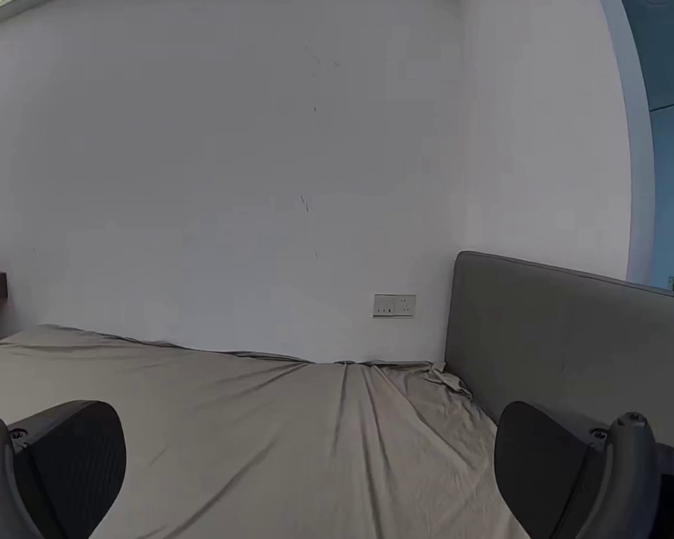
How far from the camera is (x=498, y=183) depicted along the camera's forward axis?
1.101 metres

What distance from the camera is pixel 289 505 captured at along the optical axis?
0.576 m

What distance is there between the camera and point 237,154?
4.021 feet

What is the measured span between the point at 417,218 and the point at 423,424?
0.787 metres

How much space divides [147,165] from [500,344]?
1.480 m

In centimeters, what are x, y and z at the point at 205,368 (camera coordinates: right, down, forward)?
(-49.4, 38.2, 117.0)

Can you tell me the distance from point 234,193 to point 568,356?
1226 mm

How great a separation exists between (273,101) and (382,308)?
95.7cm

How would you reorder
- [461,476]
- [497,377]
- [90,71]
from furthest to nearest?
[90,71] > [497,377] > [461,476]

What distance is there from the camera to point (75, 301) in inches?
49.06

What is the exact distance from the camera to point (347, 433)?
87.0 cm

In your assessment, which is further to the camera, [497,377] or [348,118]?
[348,118]

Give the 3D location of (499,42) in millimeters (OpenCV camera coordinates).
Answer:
(636, -835, 973)

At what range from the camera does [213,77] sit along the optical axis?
3.818 ft

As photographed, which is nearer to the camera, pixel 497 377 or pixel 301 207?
pixel 497 377

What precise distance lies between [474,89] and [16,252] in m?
2.343

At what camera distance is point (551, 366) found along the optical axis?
690mm

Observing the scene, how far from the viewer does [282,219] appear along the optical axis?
1281mm

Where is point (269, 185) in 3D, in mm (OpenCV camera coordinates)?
(-264, -328, 1257)

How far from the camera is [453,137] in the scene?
1.293m

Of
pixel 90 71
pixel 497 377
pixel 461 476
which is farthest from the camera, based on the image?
pixel 90 71

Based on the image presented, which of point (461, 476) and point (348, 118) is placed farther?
point (348, 118)

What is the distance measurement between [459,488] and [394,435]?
0.261 m
